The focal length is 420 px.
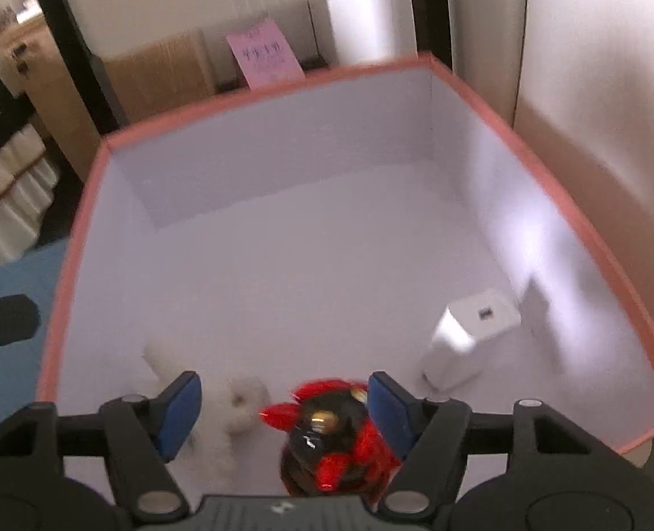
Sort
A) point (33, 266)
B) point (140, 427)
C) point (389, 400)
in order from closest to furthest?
point (140, 427), point (389, 400), point (33, 266)

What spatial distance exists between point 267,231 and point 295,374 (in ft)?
0.482

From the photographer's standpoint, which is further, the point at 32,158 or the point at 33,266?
the point at 32,158

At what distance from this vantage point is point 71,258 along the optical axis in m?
0.246

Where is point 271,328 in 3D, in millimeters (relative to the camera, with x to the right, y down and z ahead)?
(-43, 49, 326)

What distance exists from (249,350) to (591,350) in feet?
0.790

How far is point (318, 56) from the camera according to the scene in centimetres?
132.5

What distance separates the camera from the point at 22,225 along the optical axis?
731 millimetres

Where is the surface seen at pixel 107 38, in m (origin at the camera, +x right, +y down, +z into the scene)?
(-0.181, -0.197, 0.287)

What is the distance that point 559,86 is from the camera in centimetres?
25.8

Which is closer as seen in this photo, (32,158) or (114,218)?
(114,218)

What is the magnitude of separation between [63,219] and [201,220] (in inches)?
32.13

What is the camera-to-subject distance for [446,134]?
361 mm

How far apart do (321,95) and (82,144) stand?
82.0cm

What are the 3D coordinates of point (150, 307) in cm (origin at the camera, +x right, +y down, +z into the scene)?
(-15.4, 3.6, 34.5)

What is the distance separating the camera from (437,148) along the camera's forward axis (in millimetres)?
395

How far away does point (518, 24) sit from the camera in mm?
268

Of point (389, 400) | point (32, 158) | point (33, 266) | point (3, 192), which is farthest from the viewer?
point (32, 158)

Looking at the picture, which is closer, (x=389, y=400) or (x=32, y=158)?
(x=389, y=400)

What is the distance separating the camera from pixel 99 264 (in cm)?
27.5

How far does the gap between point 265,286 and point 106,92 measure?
228 millimetres

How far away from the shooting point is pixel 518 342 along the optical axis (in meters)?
0.287

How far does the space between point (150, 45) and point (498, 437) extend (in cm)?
37.2
